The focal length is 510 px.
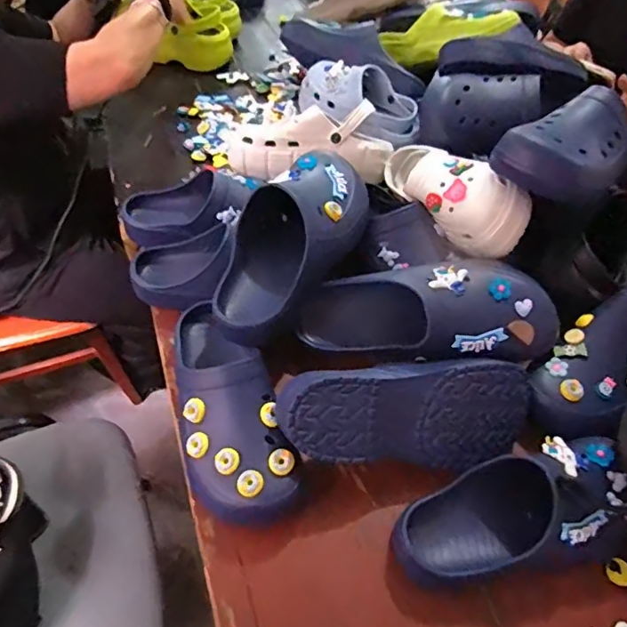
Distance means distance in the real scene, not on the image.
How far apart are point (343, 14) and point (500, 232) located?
72.5 centimetres

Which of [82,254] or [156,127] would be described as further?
[82,254]

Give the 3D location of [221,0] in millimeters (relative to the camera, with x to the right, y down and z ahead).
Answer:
(-192, -656, 1077)

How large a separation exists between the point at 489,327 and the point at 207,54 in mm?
848

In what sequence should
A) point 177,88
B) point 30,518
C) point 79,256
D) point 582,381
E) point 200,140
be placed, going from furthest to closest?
point 79,256, point 177,88, point 200,140, point 30,518, point 582,381

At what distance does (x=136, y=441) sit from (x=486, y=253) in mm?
1222

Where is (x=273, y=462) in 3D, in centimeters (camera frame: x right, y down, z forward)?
(-3.8, 14.3, 49.3)

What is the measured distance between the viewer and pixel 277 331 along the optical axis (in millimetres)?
634

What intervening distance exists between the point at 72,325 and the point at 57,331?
0.116 feet

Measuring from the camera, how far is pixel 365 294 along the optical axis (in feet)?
2.02

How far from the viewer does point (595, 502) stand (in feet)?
1.60

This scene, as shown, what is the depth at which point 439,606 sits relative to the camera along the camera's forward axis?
48.6 centimetres

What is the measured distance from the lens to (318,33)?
93.8 centimetres

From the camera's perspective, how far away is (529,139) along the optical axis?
23.12 inches

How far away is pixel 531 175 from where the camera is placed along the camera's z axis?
0.60 meters

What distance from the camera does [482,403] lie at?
534 mm

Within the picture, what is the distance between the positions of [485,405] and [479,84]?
0.52 meters

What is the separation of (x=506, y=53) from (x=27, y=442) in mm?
1061

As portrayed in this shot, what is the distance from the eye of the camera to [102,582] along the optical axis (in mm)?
782

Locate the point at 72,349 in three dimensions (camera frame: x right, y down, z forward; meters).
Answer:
(-0.605, 0.092, 1.290)

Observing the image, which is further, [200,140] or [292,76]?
[292,76]

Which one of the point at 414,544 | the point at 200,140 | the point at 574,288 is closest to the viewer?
the point at 414,544

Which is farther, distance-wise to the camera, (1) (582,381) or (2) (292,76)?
(2) (292,76)
